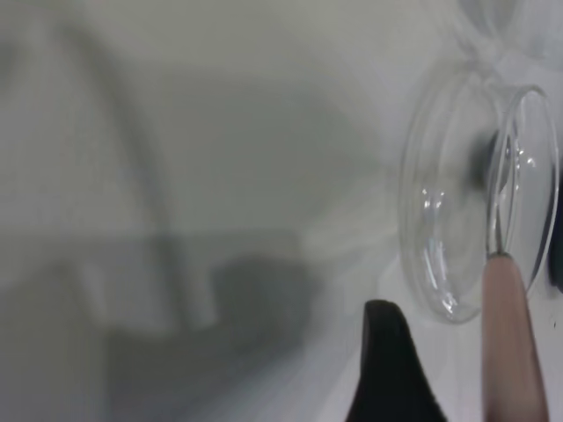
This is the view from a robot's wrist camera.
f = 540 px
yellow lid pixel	no yellow lid in view
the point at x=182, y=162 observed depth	10.0 cm
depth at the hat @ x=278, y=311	not visible
